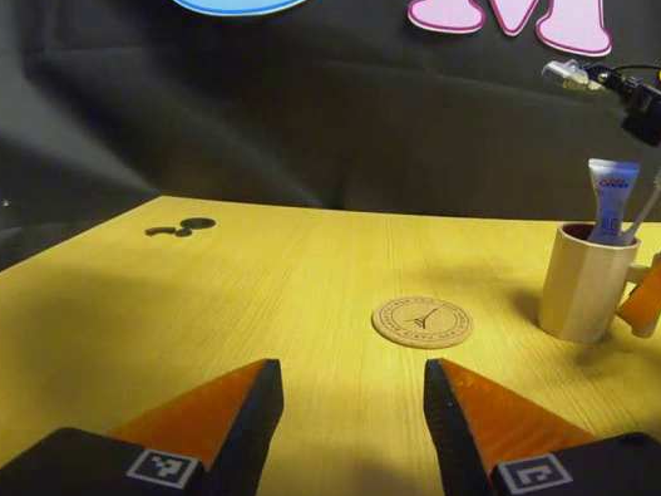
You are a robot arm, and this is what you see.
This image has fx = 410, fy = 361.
Measure the straight-line distance from the surface at (x=393, y=431) to the surface at (x=364, y=192). In centimetres, please. Format: JSON Answer: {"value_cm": 49.9}
In three-dimensional space, how far apart are the surface at (x=285, y=460) and the surface at (x=138, y=320) in centimetres? Format: JSON Answer: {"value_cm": 20.1}
Measured from the camera, is the surface at (x=162, y=117) farther than the surface at (x=285, y=460)? Format: JSON Answer: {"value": true}
Tell me which of the surface at (x=568, y=9) and the surface at (x=644, y=170) sits nearer to the lens. Format: JSON Answer: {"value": "surface at (x=568, y=9)"}
In three-dimensional space, how far apart are the surface at (x=568, y=9) and the surface at (x=162, y=117) in centimetres? Format: JSON Answer: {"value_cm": 70.9}
